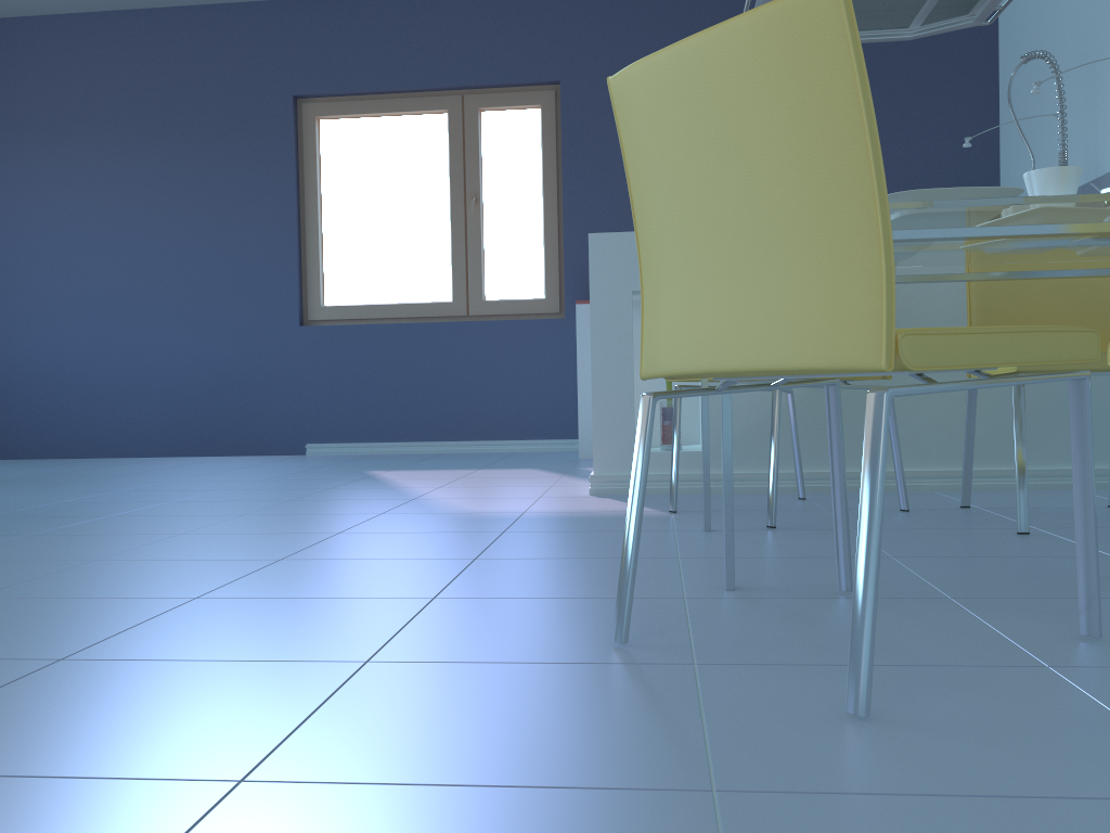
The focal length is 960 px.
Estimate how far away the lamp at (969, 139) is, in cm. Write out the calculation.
Edge pixels: (963, 145), (1055, 111)
Physical size: about 43.4 cm
Size in pixels = sqrt((1055 - 963)^2 + (145 - 111)^2) = 98 px
Depth = focal length * physical size / size in pixels = 960 * 43.4 / 98 = 425.1 cm
